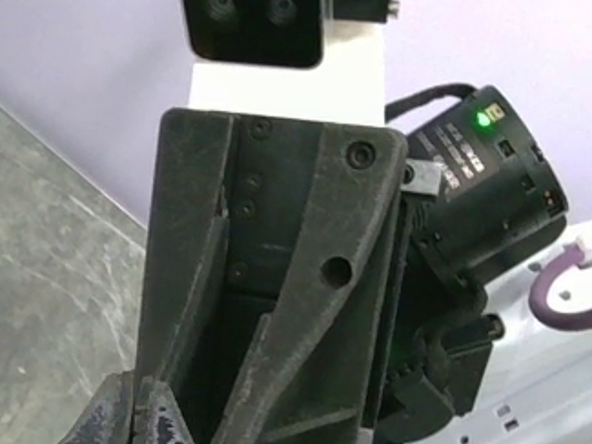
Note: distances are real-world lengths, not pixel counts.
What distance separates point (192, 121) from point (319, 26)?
4.3cm

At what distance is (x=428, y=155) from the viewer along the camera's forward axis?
0.298m

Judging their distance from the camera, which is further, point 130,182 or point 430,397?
point 130,182

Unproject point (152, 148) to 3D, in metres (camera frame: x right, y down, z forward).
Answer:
(-0.153, -0.077, 0.829)

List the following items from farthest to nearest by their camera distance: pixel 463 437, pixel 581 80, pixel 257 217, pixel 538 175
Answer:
pixel 581 80, pixel 463 437, pixel 538 175, pixel 257 217

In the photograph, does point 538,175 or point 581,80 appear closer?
point 538,175

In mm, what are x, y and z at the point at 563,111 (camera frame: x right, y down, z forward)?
(221, -90, 716)

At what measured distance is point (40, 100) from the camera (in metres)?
0.845

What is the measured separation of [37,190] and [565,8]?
18.93 inches

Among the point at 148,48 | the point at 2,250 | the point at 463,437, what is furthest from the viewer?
the point at 148,48

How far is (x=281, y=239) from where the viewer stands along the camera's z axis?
8.75 inches

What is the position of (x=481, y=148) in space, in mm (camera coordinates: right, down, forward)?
(64, -25, 297)

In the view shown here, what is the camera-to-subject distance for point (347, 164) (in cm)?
20.9

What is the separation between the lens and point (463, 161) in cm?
29.6

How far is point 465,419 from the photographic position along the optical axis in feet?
1.634

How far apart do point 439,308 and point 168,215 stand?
0.167 meters

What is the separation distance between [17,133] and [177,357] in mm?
659

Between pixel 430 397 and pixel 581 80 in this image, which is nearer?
pixel 430 397

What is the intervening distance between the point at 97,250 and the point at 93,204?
0.066 metres

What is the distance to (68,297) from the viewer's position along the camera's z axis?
25.64 inches

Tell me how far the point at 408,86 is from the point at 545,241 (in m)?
0.434

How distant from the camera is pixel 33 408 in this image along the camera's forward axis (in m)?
0.543

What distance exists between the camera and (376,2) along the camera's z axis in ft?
0.756
